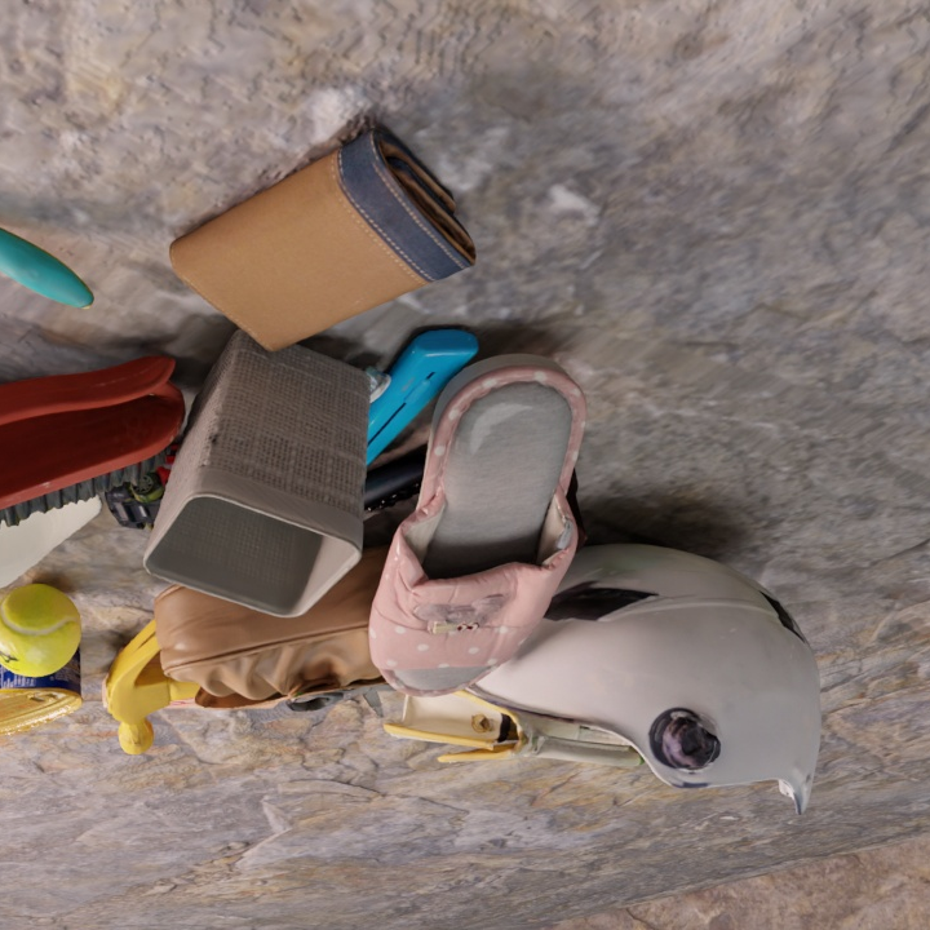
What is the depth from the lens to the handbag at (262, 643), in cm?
84.1
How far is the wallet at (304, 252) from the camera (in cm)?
53.9
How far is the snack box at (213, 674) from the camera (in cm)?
102.3
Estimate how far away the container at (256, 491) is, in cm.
60.9
